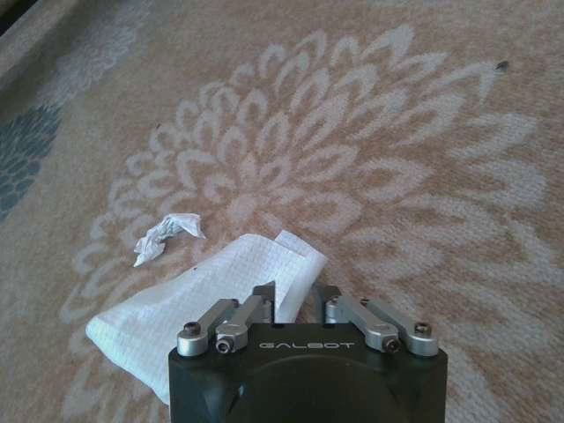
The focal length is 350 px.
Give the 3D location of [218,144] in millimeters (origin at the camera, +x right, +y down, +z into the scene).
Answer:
(-63, -75, 371)

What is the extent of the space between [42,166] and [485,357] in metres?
0.651

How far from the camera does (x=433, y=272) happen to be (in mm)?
210

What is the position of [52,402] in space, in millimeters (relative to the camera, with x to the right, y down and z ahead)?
(-201, 168, 304)

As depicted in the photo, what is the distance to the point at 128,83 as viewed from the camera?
563mm

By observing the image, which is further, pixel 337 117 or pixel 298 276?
pixel 337 117

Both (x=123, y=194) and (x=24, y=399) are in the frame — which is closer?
(x=24, y=399)

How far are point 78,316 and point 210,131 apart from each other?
0.236m

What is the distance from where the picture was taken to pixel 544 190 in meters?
0.203

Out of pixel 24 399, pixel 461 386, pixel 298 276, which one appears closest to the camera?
pixel 461 386

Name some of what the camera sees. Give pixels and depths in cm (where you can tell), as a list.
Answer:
- white paper sheet [200,310]
- small crumpled scrap [156,241]: 32.8 cm

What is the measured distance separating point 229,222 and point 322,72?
17.9cm

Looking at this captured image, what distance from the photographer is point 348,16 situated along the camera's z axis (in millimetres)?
374

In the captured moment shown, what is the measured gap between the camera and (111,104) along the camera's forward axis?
554 mm

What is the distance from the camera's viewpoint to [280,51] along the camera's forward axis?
0.401 m

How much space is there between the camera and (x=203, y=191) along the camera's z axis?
345mm

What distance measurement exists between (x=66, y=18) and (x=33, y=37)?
0.585ft

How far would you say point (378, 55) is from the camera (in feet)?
1.059
